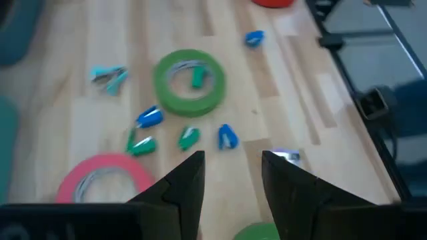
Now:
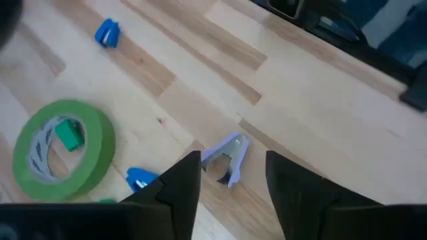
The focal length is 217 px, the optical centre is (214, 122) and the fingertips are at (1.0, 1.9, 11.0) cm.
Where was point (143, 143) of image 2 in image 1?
[236, 115]
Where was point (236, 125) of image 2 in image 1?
[297, 148]
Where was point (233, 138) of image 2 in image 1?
[292, 153]
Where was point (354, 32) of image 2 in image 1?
[393, 150]
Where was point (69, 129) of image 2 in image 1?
[201, 73]
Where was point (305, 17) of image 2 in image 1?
[373, 122]
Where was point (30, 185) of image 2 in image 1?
[162, 86]
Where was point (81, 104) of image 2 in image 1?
[216, 64]
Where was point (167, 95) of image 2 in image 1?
[267, 102]
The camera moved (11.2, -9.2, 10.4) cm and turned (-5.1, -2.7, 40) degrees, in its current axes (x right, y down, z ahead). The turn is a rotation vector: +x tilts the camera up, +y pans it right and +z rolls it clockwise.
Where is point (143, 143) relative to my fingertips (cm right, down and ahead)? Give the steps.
Match in image 1: (236, 115)
Lens distortion: small
With the camera's turn undone = (236, 115) rotated by (5.1, 2.7, -40) degrees = (229, 81)
Disparity in x = 229 - 143 = 86 px
Pixels from centre = 229 - 214 = 15 px
Depth = (focal length * move right - pixels from centre * move ahead) / disparity = (217 * 11.2 - 15 * 10.4) / 86 = (2430.4 - 156) / 86 = 2274.4 / 86 = 26.4 cm
Right of the camera ~ -8.8 cm
Down from the camera ~ 2.6 cm
From the fingertips = (right, down, depth) - fingertips = (-8.8, 2.6, 26.4) - (1.0, 1.9, 11.0) = (-9.8, 0.7, 15.4) cm
Is that point where the fingertips would close? no
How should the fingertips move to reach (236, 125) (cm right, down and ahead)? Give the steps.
Match in image 1: (297, 148)
Lens distortion: small
With the camera's turn undone = (297, 148) rotated by (5.1, 2.7, -40) degrees = (299, 66)
Disparity in x = 299 - 236 = 63 px
Pixels from centre = 299 - 214 = 85 px
Depth = (focal length * move right - pixels from centre * move ahead) / disparity = (217 * 11.2 - 85 * 10.4) / 63 = (2430.4 - 884) / 63 = 1546.4 / 63 = 24.5 cm
Right of the camera = (x - centre x) * depth / focal length = (236 - 214) * 24.5 / 217 = 2.5 cm
Down from the camera = (y - centre y) * depth / focal length = (125 - 122) * 24.5 / 217 = 0.3 cm
From the fingertips = (right, down, depth) - fingertips = (2.5, 0.3, 24.5) - (1.0, 1.9, 11.0) = (1.5, -1.6, 13.5) cm
Is that point where the fingertips would close? no
